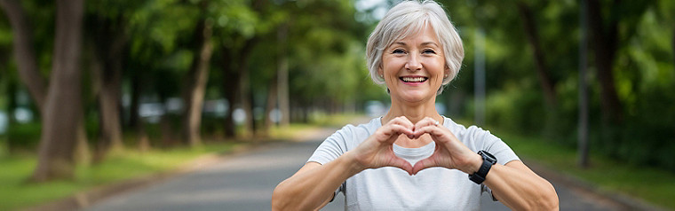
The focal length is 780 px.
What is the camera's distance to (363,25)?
35438mm

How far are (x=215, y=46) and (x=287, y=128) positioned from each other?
624 inches

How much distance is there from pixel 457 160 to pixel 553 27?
24352mm

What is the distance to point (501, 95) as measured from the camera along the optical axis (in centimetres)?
4553

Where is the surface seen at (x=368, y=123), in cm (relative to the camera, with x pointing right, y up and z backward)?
(10, -6, -253)

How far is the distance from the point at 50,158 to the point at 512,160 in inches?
499

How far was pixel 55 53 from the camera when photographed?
1373 centimetres

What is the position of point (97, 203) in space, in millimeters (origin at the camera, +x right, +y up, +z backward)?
(-3705, -1514, -12102)

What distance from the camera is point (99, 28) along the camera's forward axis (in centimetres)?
1919

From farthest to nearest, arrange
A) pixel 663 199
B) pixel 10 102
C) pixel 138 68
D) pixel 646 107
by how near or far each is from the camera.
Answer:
pixel 10 102 > pixel 138 68 > pixel 646 107 > pixel 663 199

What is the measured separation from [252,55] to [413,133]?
123 ft

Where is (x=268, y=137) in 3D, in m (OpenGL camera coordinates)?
(-3.14, -1.48, -35.75)

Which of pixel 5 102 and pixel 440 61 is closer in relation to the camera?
pixel 440 61

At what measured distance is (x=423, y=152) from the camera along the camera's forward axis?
232 cm

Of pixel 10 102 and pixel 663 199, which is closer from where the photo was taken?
pixel 663 199

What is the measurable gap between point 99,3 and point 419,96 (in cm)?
1562

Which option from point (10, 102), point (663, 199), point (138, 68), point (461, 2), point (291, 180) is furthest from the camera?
point (10, 102)

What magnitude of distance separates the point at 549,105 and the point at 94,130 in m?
16.1

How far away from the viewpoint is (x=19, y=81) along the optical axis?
112ft

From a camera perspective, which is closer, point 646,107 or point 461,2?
point 646,107

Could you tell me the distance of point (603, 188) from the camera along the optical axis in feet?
42.6

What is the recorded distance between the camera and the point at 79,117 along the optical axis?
1469 cm

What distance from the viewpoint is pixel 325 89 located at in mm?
56156
